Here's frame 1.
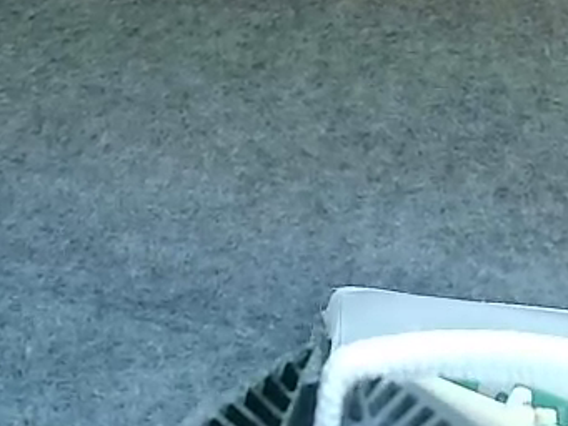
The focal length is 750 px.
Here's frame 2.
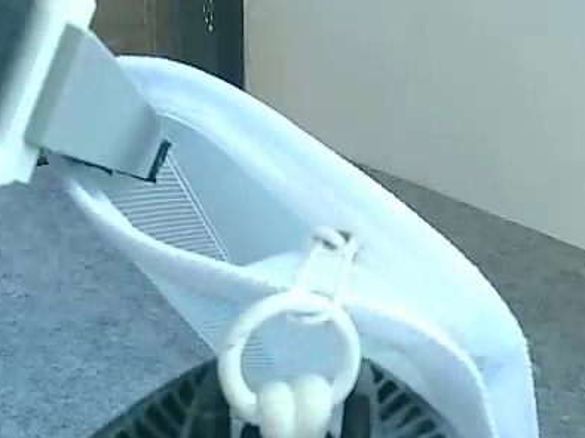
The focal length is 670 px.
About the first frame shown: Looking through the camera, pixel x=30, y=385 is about 29 cm away.
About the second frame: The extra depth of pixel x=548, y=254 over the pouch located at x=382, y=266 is 33 cm.
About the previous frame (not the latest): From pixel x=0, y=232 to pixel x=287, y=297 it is 13 cm.
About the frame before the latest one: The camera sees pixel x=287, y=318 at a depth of 29 cm.
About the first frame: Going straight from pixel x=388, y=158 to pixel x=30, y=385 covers 17 cm.
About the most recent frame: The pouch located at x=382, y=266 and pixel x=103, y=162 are 7 cm apart.
